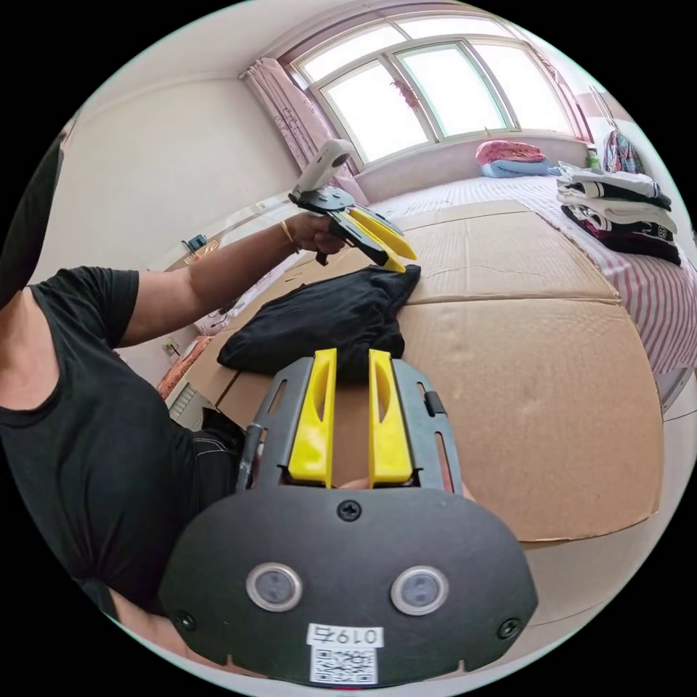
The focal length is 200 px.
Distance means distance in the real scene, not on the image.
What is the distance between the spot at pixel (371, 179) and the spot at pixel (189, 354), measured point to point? Approximately 314 cm.
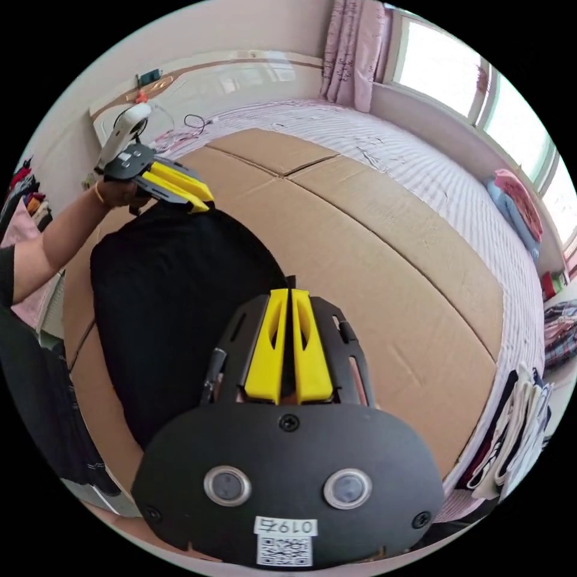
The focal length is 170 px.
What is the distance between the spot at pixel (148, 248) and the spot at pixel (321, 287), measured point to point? Approximately 39 cm.
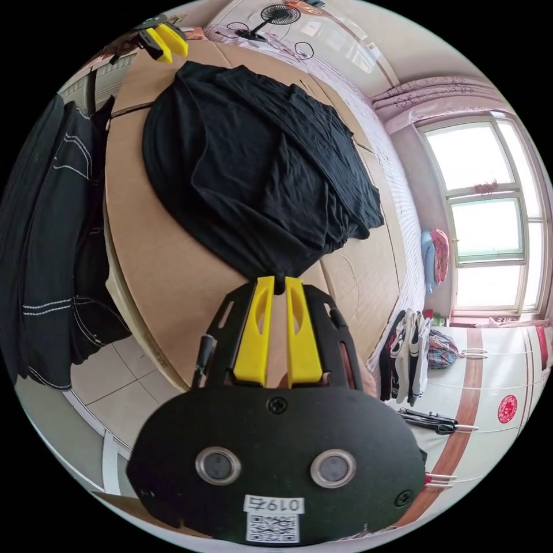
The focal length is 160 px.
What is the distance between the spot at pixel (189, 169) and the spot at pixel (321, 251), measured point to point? Approximately 27 cm.
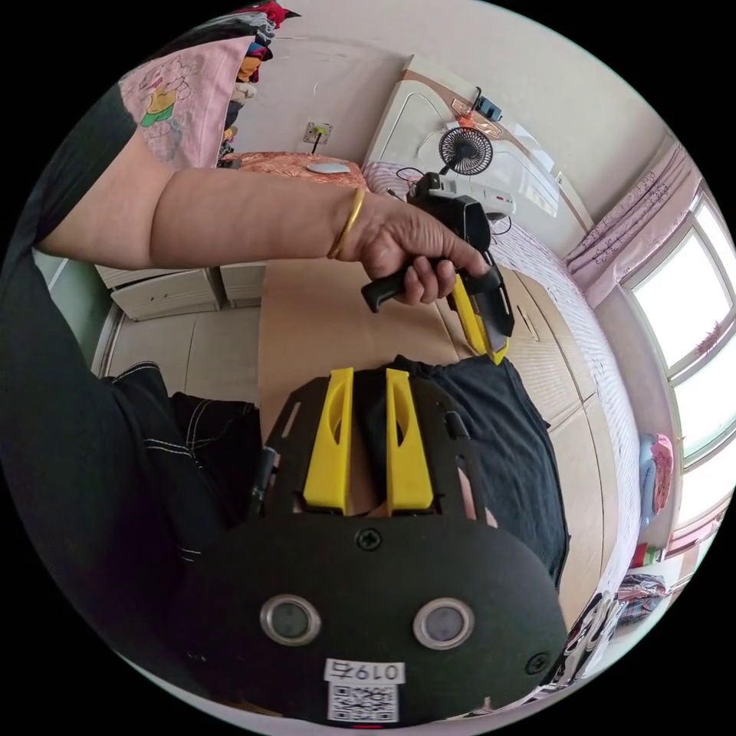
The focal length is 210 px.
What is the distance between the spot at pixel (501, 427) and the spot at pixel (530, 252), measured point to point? Approximately 166 cm.
